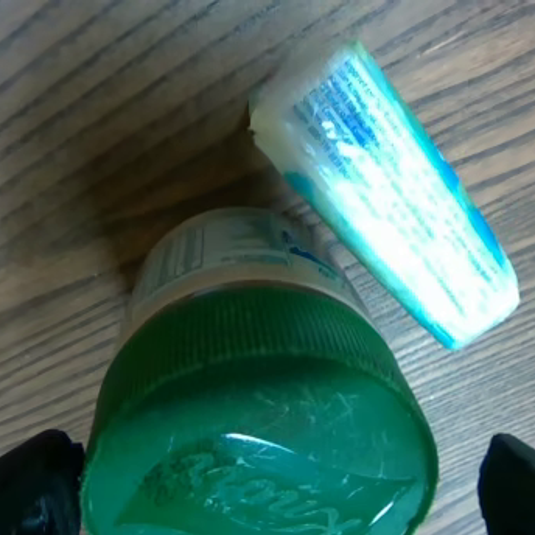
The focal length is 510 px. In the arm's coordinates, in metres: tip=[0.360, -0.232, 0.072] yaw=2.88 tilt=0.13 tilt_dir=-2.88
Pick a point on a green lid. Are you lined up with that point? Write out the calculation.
Green lid: at (263, 459)
Where the gripper would land: (265, 460)
Offset right in the picture ≈ -0.001 m
Offset up in the picture ≈ 0.008 m
Picture right, in the arm's axes = (cos(yaw), sin(yaw)) = (cos(2.88), sin(2.88)) = (-0.966, 0.259)
Picture up, in the arm's axes = (-sin(yaw), cos(yaw)) = (-0.259, -0.966)
Move = offset right · picture right + offset up · picture up = -0.001 · (-0.966, 0.259) + 0.008 · (-0.259, -0.966) = (-0.001, -0.008) m
Target = tip + move = (0.360, -0.232) + (-0.001, -0.008) = (0.359, -0.240) m
Length of the move = √((-0.001)² + (-0.008)²) = 0.008 m
Lined up (within 0.02 m)? 0.008 < 0.02, so yes
